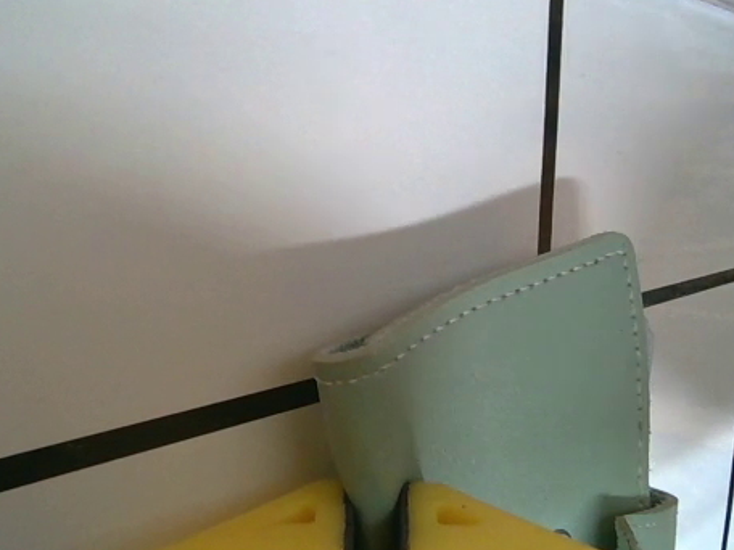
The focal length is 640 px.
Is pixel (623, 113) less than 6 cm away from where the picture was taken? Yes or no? no
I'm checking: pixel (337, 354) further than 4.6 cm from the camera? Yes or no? yes
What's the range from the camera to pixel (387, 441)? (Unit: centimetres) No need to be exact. 8 cm
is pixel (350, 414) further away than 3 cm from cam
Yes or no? yes
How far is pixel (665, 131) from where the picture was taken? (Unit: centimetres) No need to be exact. 14 cm
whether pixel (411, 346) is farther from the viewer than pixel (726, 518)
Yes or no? no
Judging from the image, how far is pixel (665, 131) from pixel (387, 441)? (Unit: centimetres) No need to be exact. 10 cm
